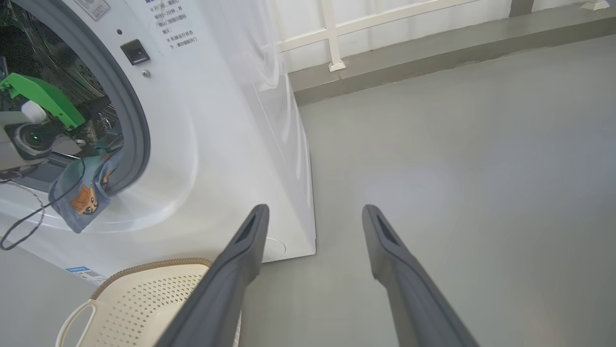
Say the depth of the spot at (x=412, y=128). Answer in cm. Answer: Approximately 74.4 centimetres.
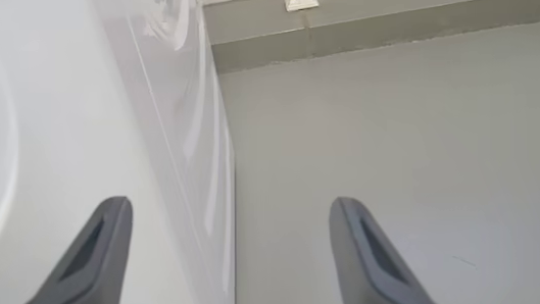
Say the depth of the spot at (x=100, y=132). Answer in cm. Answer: Approximately 30.1 centimetres.
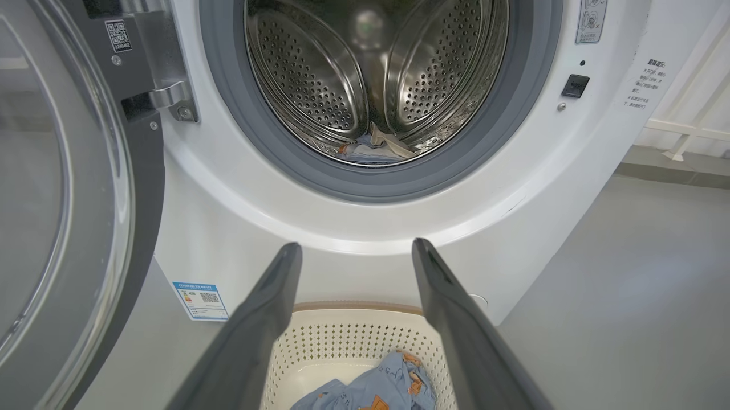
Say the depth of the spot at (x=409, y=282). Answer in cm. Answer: Approximately 43.4 centimetres.
